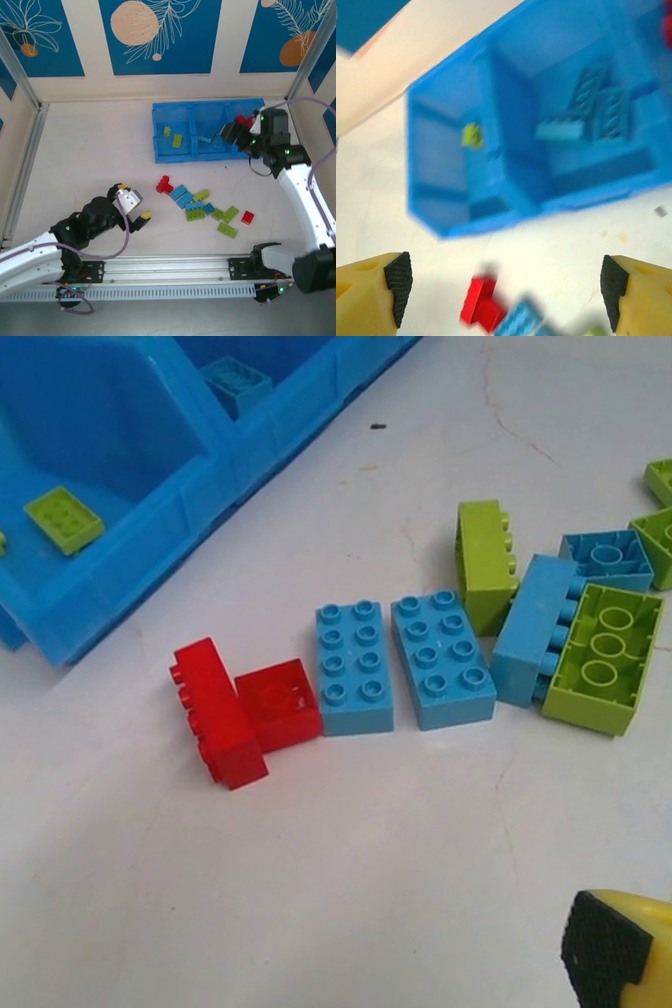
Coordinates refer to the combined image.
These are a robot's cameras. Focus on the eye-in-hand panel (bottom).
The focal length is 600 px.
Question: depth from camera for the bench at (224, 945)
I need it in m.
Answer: 0.226 metres.

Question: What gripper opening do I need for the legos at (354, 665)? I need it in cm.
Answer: 3.0 centimetres.

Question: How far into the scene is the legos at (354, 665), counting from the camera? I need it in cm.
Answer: 27.0 centimetres.

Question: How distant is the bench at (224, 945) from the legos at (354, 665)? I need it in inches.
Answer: 5.1 inches.

